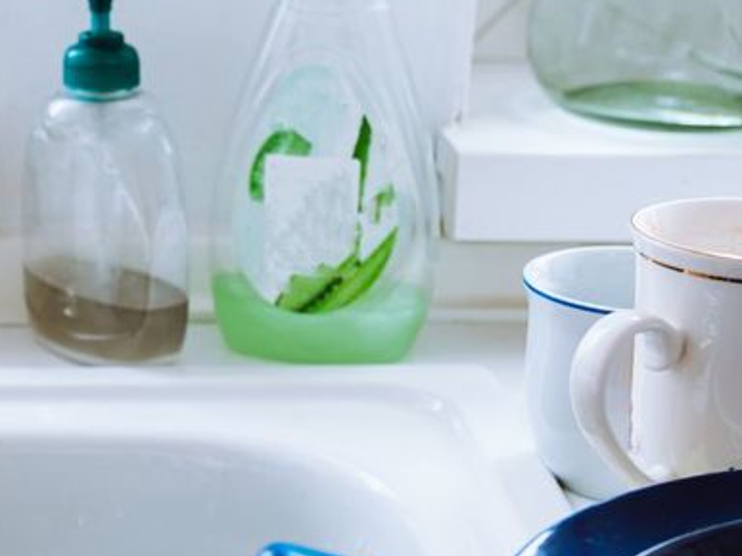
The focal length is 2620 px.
**Question:** Let me know the depth of the dish soap bottle at (x=104, y=200). A rough figure will do.
**Answer:** 114 centimeters

**Question:** Range to the white ceramic mug at (x=553, y=357)? A rough figure will do.
**Answer:** 101 centimeters

**Question:** what is distance of the surface at (x=244, y=432) to the camera
A rough figure will do.
**Answer:** 111 centimeters

**Question:** Guess how far the surface at (x=466, y=169) is from the lens. A rough figure will do.
**Answer:** 118 centimeters

